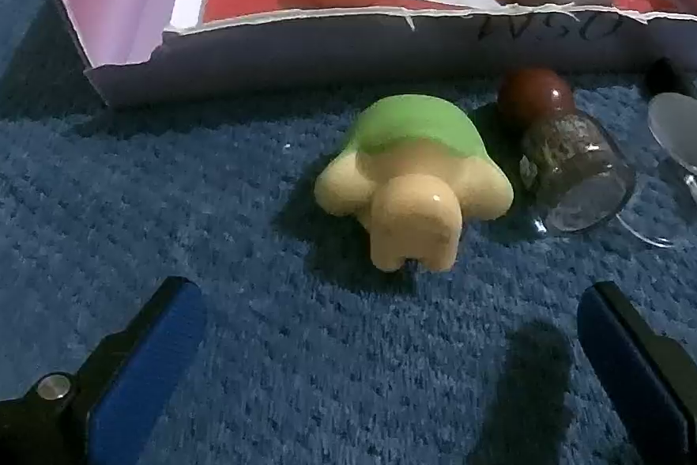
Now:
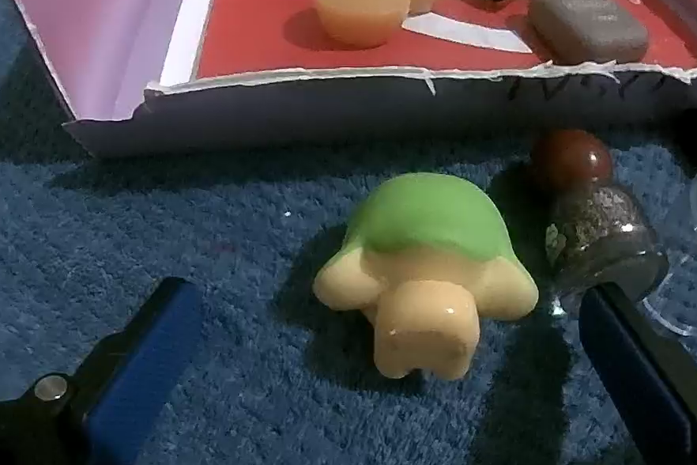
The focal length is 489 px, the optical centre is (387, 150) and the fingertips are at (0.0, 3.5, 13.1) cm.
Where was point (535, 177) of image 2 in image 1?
[505, 113]
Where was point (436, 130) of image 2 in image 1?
[418, 74]
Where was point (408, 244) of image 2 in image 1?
[397, 143]
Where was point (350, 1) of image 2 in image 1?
out of view
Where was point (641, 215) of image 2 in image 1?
[604, 136]
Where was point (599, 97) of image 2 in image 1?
[562, 38]
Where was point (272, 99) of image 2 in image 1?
[273, 40]
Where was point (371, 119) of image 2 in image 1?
[360, 62]
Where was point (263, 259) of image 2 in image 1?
[267, 185]
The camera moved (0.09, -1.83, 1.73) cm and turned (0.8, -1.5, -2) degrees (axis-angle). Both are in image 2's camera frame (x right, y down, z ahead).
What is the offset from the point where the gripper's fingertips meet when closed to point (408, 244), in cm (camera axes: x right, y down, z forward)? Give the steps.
In image 1: (397, 143)
Lens distortion: small
Corrected for the turn = (397, 143) rotated by (-0.8, 1.5, 2) degrees = (410, 150)
Shift in y = 150 - 244 = -94 px
Pixels from centre = 150 - 150 = 0 px
Depth = (focal length * move down - pixels from centre * move ahead) / shift = (489 * (-1.83) - 0 * 1.73) / (-94) = (-894.87 - 0) / (-94) = -894.87 / (-94) = 9.5 cm
Right of the camera = (x - centre x) * depth / focal length = (408 - 387) * 9.5 / 489 = 0.4 cm
Down from the camera = (y - centre y) * depth / focal length = (244 - 150) * 9.5 / 489 = 1.8 cm
From the fingertips = (right, down, depth) - fingertips = (0.4, 1.8, 9.5) - (0.0, 3.5, 13.1) = (0.4, -1.7, -3.6) cm
Would the fingertips close on that exact spot? no
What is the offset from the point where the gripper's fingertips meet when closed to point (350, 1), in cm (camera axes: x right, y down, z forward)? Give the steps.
In image 1: out of view, so can't triangulate
Depth: about 18.0 cm
Right of the camera: about -1.4 cm
Down from the camera: about -5.7 cm
From the fingertips = (right, down, depth) - fingertips = (-1.4, -5.7, 18.0) - (0.0, 3.5, 13.1) = (-1.4, -9.2, 4.9) cm
Would the fingertips close on that exact spot? no
